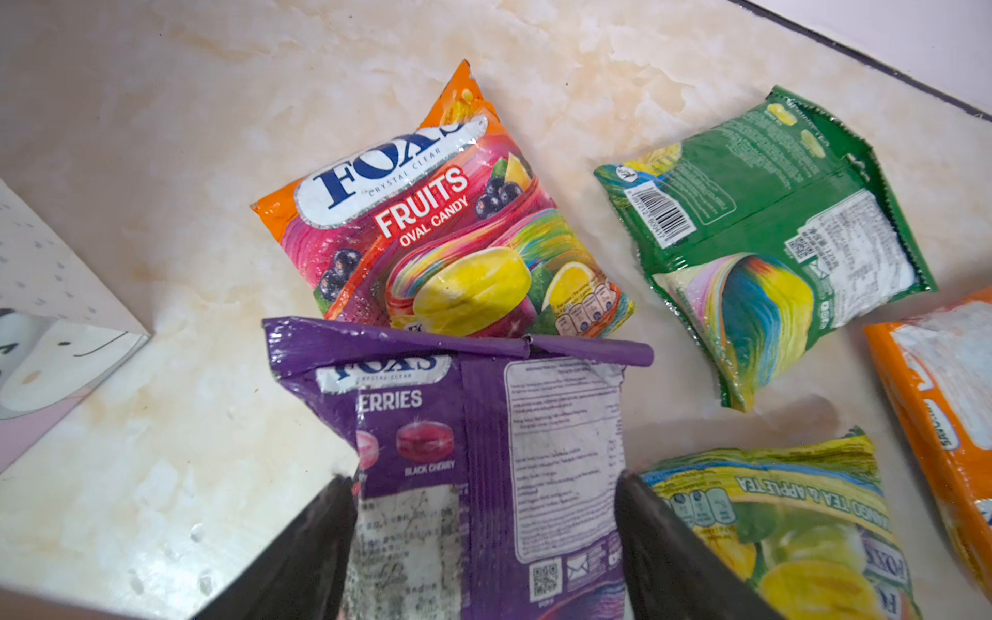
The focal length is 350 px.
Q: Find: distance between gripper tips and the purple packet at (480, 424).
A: around 18 mm
